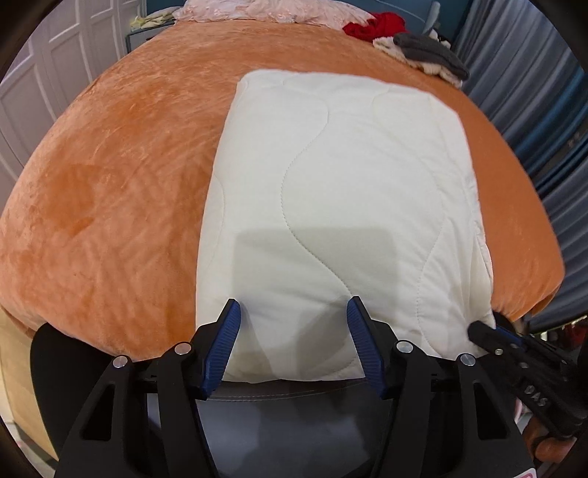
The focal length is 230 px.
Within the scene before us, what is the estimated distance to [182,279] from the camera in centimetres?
19.2

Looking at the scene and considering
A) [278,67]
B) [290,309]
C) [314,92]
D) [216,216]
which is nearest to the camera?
[290,309]

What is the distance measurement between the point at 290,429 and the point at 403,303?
0.575ft

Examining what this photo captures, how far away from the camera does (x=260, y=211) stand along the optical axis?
0.424ft

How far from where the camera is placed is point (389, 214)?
133 millimetres

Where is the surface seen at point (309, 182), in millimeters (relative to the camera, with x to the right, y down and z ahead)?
(8, -38, 133)

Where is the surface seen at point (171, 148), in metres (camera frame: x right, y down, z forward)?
(-0.173, -0.137, 0.262)

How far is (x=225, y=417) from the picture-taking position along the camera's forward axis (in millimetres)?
176

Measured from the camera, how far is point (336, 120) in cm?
15.5

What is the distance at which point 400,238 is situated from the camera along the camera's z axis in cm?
13.1

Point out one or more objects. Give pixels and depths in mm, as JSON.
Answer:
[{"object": "orange bed", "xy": [110, 191], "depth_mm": 214}, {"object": "cream quilted blanket", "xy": [349, 191], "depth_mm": 133}]

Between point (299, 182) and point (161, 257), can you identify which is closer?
point (299, 182)

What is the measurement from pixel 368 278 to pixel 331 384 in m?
0.145

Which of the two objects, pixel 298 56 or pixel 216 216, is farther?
pixel 298 56

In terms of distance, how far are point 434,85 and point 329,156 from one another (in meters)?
1.032

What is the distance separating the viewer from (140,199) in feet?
0.721

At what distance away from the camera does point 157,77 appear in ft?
1.155

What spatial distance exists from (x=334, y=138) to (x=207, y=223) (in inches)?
4.15
